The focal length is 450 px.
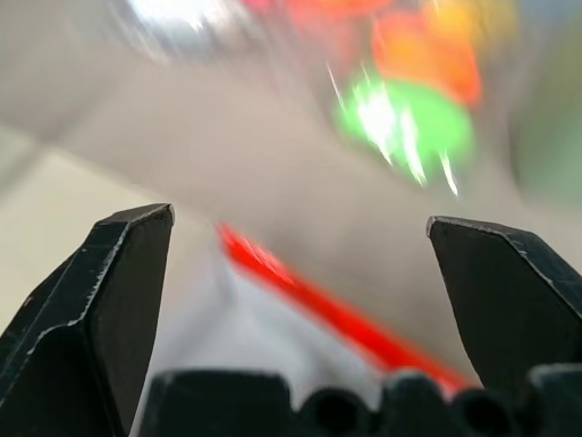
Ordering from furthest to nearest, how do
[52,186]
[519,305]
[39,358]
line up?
1. [52,186]
2. [519,305]
3. [39,358]

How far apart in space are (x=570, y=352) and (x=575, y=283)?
0.41 inches

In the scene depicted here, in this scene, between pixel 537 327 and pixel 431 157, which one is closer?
pixel 537 327

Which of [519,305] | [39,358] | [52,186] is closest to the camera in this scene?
[39,358]

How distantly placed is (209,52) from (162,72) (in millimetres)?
45

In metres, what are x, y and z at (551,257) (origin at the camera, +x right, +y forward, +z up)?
(0.042, 0.073, -0.006)

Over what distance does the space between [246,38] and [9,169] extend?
0.699 ft

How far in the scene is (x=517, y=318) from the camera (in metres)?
0.074

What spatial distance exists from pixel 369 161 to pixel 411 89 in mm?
67

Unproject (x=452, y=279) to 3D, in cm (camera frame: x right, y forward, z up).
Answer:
(3.5, 9.8, -1.3)

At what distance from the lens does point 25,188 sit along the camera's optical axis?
0.989ft

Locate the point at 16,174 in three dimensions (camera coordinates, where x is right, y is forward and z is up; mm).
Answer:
(-196, 308, 32)

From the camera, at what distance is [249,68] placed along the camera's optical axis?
1.212 feet

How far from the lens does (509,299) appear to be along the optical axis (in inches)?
3.01

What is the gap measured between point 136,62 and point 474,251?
0.364 meters

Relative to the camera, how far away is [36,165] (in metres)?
0.315

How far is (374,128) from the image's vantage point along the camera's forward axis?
0.326 m

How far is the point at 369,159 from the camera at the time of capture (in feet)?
1.126

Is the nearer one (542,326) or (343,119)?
(542,326)

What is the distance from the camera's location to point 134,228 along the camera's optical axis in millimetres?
76

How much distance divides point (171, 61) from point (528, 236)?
36.0 centimetres

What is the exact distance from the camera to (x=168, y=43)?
1.196 ft

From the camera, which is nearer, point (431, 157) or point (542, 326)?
point (542, 326)
